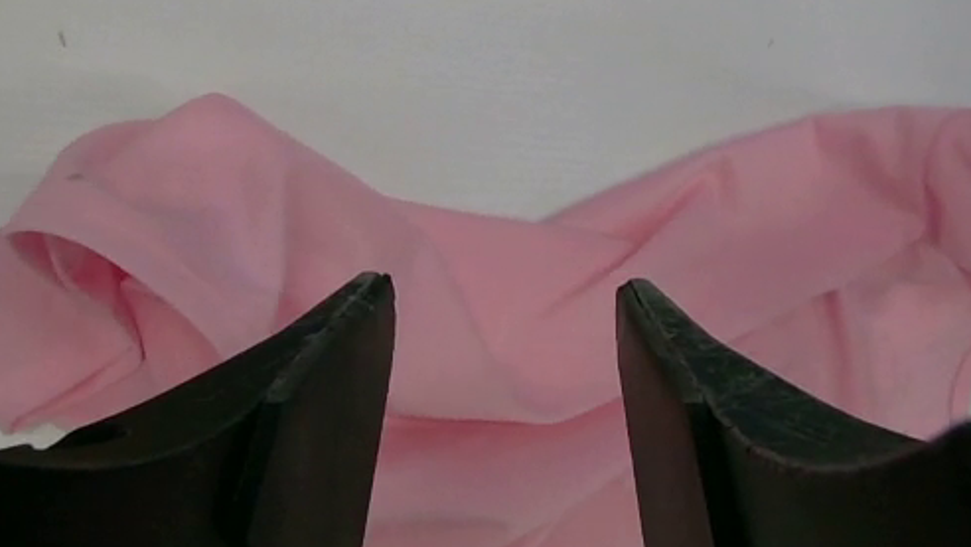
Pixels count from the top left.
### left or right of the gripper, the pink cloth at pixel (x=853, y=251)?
Right.

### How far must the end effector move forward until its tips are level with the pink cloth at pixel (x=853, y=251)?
About 179mm.

